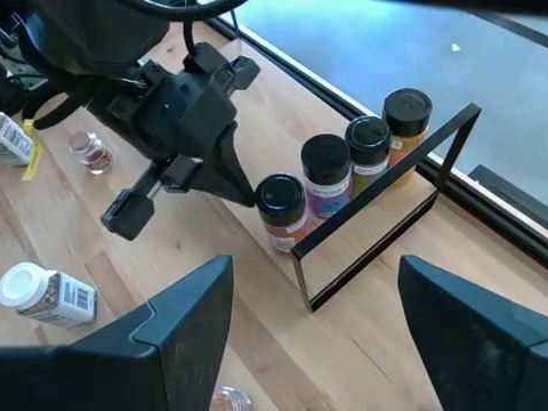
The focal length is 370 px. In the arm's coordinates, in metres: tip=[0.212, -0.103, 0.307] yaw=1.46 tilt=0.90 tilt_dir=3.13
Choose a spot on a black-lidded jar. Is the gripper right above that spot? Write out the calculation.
Black-lidded jar: at (280, 190)
Spot straight below the gripper: (333, 380)
Gap right in the image ≈ -0.036 m
Gap up in the image ≈ 0.140 m
Image right, in the arm's axes = (cos(yaw), sin(yaw)) = (cos(1.46), sin(1.46)) = (0.111, 0.994)
Image up, in the arm's axes = (-sin(yaw), cos(yaw)) = (-0.994, 0.111)
Move = gap right × image right + gap up × image up = -0.036 × (0.111, 0.994) + 0.140 × (-0.994, 0.111) = (-0.143, -0.020) m
Goal = tip + move = (0.212, -0.103) + (-0.143, -0.020) = (0.069, -0.123) m
Distance to move = √((-0.143)² + (-0.020)²) = 0.144 m
Lined up (within 0.02 m)? 0.144 ≥ 0.02, so no
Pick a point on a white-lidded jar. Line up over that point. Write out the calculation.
White-lidded jar: at (46, 296)
Spot straight below the gripper: (333, 380)
Gap right in the image ≈ -0.286 m
Gap up in the image ≈ 0.072 m
Image right, in the arm's axes = (cos(yaw), sin(yaw)) = (cos(1.46), sin(1.46)) = (0.111, 0.994)
Image up, in the arm's axes = (-sin(yaw), cos(yaw)) = (-0.994, 0.111)
Move = gap right × image right + gap up × image up = -0.286 × (0.111, 0.994) + 0.072 × (-0.994, 0.111) = (-0.103, -0.276) m
Goal = tip + move = (0.212, -0.103) + (-0.103, -0.276) = (0.109, -0.379) m
Distance to move = √((-0.103)² + (-0.276)²) = 0.295 m
Lined up already (within 0.02 m)? 0.295 ≥ 0.02, so no
